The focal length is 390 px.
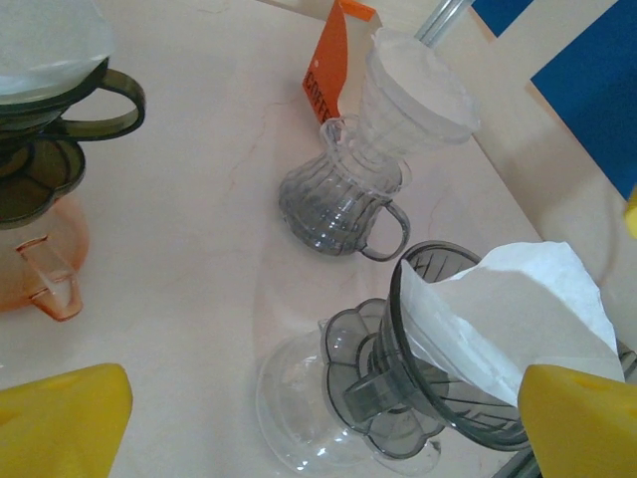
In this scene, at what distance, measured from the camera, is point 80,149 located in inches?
8.80

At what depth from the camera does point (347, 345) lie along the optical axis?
0.241m

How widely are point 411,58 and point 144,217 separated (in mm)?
250

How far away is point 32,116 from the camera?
146 mm

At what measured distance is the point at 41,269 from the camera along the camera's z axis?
19.9cm

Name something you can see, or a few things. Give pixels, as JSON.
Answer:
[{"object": "filter", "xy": [508, 309]}]

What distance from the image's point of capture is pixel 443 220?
0.558 m

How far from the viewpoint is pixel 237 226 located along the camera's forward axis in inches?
14.55

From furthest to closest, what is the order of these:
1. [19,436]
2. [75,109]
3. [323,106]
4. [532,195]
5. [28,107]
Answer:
[532,195] > [323,106] > [75,109] > [28,107] > [19,436]

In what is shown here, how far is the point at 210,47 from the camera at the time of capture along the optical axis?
488mm

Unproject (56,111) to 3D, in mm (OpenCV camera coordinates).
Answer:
(-103, -50, 152)

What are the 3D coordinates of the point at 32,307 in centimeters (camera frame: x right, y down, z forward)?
(-18.7, 4.5, 25.2)

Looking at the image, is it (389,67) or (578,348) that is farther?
(389,67)

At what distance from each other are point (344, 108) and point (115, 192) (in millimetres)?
273

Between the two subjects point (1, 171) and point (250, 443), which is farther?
point (250, 443)

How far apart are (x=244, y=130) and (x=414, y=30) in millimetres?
602

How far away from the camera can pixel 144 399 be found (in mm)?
258

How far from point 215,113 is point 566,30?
2.101 feet
